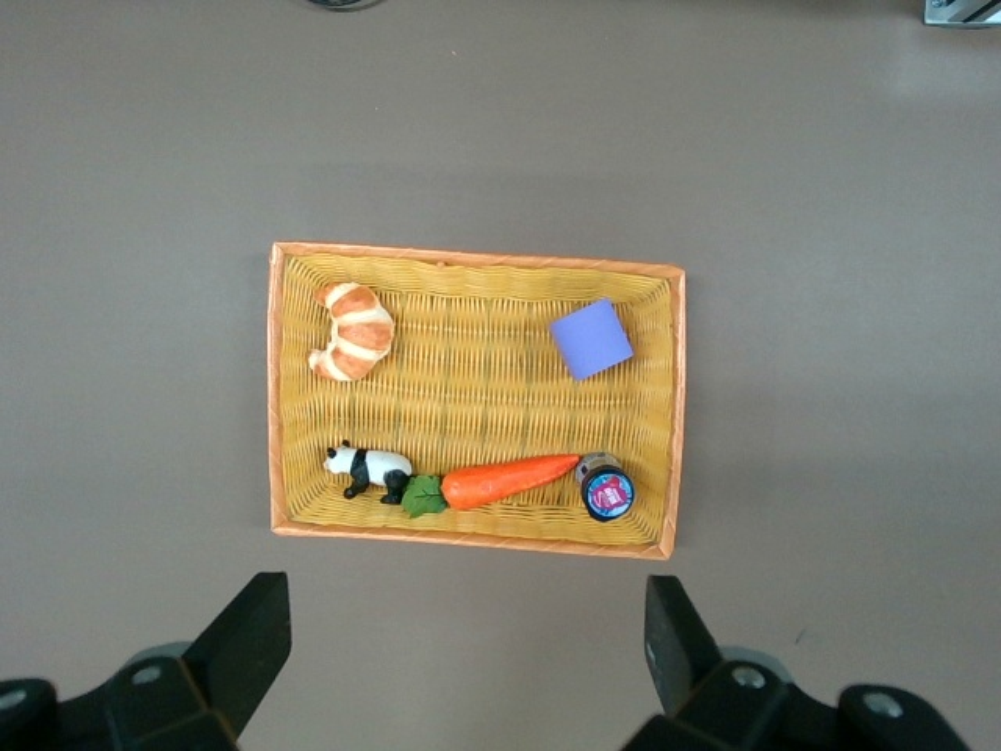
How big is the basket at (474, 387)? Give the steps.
Actual size ≈ 39.9 cm
Edges: (269, 387), (683, 412)
Apparent size = √((683 - 269)² + (412 - 387)²) = 415 px
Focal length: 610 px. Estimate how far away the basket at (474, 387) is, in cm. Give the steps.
Depth = focal length · actual size / apparent size = 610 · 39.9 / 415 = 58.6 cm
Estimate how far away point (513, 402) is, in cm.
64.1
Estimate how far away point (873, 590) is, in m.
0.652
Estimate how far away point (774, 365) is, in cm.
63.8
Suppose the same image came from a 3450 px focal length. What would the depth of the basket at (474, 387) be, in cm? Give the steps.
Depth = focal length · actual size / apparent size = 3450 · 39.9 / 415 = 331.7 cm
